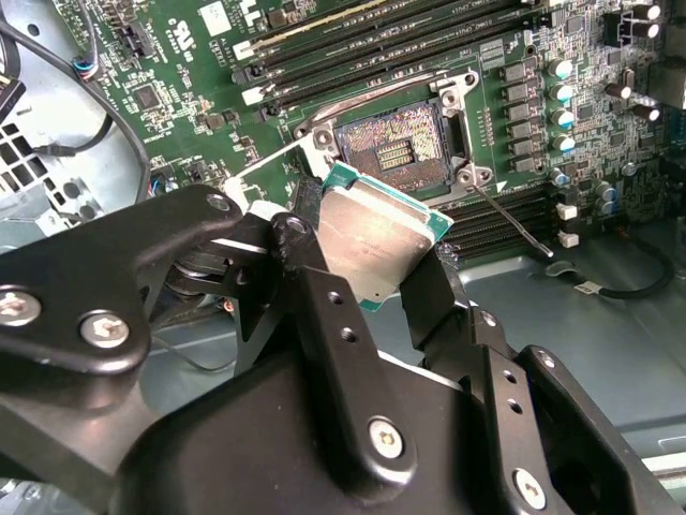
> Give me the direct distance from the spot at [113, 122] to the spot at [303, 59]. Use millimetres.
~120 millimetres
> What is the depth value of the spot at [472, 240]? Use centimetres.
27.4 centimetres from the camera.
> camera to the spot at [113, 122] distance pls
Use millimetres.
It's 245 millimetres away.
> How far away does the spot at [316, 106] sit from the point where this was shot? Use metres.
Close to 0.230 metres.
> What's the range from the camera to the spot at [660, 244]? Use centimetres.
It's 24.7 centimetres away.
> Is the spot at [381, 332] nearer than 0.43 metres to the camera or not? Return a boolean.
true
